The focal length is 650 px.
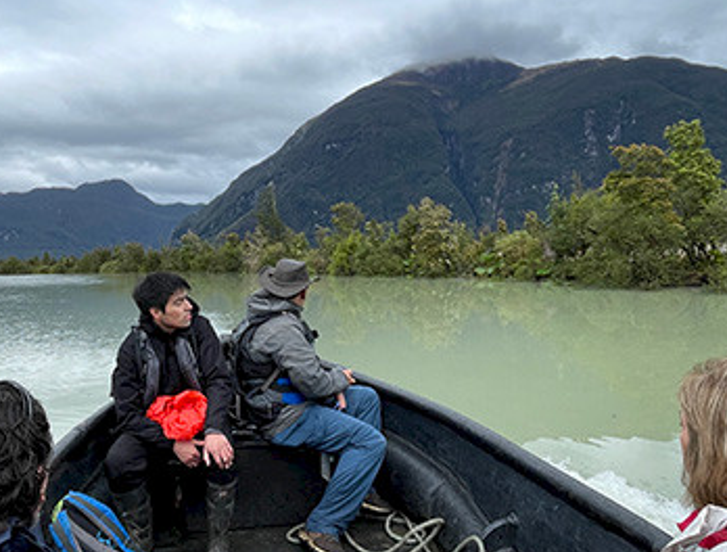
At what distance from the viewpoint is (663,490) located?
551 centimetres

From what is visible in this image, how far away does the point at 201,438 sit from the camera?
2.60m

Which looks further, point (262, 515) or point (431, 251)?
point (431, 251)

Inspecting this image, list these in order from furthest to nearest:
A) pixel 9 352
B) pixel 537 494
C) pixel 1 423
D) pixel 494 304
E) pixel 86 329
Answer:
pixel 494 304, pixel 86 329, pixel 9 352, pixel 537 494, pixel 1 423

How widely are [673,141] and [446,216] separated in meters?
11.9

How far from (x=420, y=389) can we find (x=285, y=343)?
6.81 meters

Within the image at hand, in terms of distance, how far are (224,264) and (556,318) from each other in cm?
3707

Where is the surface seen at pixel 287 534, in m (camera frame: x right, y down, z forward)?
(-0.35, 1.15, 2.84)

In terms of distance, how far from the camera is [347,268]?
41784 mm

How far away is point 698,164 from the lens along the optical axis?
33.0 metres

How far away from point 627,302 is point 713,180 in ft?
44.6

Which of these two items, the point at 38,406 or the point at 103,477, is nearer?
the point at 38,406

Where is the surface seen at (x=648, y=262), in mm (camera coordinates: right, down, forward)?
(10762, -475, 26020)

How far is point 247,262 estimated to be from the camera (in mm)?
49173

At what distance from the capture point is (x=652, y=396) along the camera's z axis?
8834mm

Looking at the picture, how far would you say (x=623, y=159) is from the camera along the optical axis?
32.1 metres

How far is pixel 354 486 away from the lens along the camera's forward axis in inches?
106

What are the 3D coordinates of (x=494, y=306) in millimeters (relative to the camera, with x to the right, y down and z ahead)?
(4120, 1025, 21557)

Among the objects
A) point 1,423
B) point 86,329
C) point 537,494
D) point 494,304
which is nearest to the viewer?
point 1,423

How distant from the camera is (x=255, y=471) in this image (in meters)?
2.93

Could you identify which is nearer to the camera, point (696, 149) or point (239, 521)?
point (239, 521)

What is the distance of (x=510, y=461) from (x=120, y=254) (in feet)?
204

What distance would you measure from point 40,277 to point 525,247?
47.2 metres
